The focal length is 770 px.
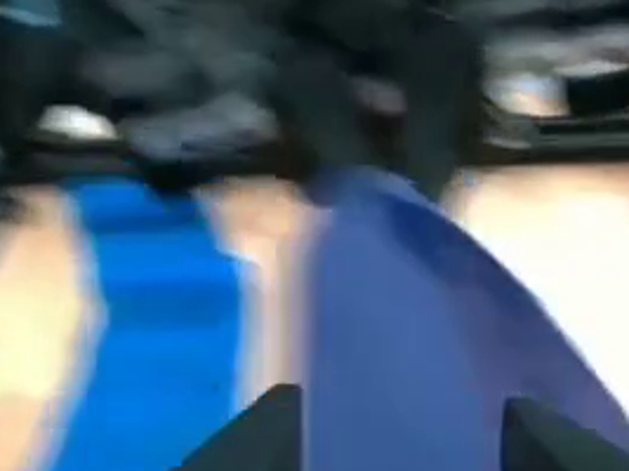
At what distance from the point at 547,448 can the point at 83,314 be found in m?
0.452

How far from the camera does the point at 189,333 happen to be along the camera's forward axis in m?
0.475

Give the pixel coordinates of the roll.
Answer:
(389, 429)

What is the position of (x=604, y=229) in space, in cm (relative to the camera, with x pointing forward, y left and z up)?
(57.9, -22.2, 0.4)

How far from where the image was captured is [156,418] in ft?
1.335

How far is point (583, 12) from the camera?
0.237 meters

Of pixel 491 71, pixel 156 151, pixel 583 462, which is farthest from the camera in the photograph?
pixel 156 151

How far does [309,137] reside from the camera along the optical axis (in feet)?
0.730

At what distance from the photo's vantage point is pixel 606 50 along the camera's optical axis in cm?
25.3

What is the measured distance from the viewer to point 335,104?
22.4 cm

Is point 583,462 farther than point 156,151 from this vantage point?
No

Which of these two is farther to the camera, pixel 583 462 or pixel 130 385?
pixel 130 385

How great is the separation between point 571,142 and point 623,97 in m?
0.451

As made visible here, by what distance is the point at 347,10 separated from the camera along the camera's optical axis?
23.3 cm

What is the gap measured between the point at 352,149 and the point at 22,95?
48.0 centimetres

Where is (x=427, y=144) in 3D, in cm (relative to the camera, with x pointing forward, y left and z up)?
(21.7, -3.2, 2.5)

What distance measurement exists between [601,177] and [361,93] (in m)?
0.488

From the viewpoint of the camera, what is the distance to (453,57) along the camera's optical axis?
0.223 metres
